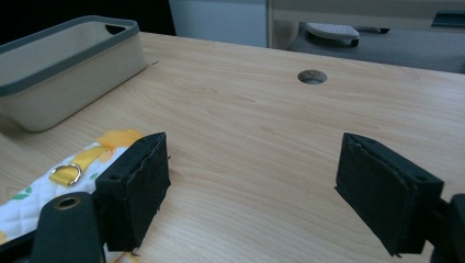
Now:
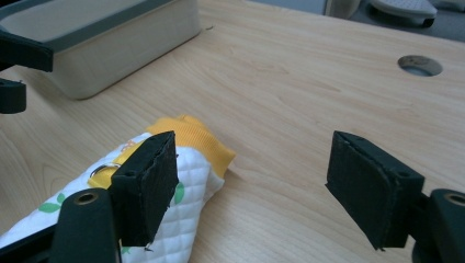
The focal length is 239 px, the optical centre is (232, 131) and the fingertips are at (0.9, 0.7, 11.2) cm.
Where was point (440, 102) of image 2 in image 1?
[323, 101]
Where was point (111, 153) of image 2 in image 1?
[67, 158]
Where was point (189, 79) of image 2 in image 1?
[136, 105]
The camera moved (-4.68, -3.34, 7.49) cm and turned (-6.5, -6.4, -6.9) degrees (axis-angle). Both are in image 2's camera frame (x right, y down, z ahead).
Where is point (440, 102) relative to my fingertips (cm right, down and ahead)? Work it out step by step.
Match in image 1: (323, 101)
Lens distortion: small
With the camera's turn undone = (323, 101) rotated by (6.5, 6.4, 6.9) degrees = (362, 84)
Shift in x = 362 - 440 = -78 px
Pixels from centre = 362 - 232 = 130 px
Depth = (focal length · move right - pixels from centre · move ahead) / shift = (239 · (-4.68) - 130 · 7.49) / (-78) = (-1118.52 - 973.7) / (-78) = -2092.22 / (-78) = 26.8 cm
Right of the camera ≈ 23.6 cm
Down from the camera ≈ -3.3 cm
Offset = (right, down, depth) - fingertips = (23.6, -3.3, 26.8) - (0.9, 0.7, 11.2) = (22.7, -4.0, 15.6) cm
Would the fingertips close on that exact spot? no
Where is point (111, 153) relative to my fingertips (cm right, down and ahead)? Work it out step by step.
Match in image 1: (67, 158)
Lens distortion: small
With the camera's turn undone = (67, 158) rotated by (6.5, 6.4, 6.9) degrees = (104, 113)
Shift in y = 113 - 153 = -40 px
Pixels from centre = 113 - 131 = -18 px
Depth = (focal length · move down - pixels from centre · move ahead) / shift = (239 · (-3.34) - (-18) · 7.49) / (-40) = (-798.26 - (-134.82)) / (-40) = -663.44 / (-40) = 16.6 cm
Right of the camera = (x - centre x) · depth / focal length = (111 - 232) · 16.6 / 239 = -8.4 cm
Down from the camera = (y - centre y) · depth / focal length = (153 - 131) · 16.6 / 239 = 1.5 cm
Offset = (right, down, depth) - fingertips = (-8.4, 1.5, 16.6) - (0.9, 0.7, 11.2) = (-9.3, 0.8, 5.4) cm
Would the fingertips close on that exact spot? no
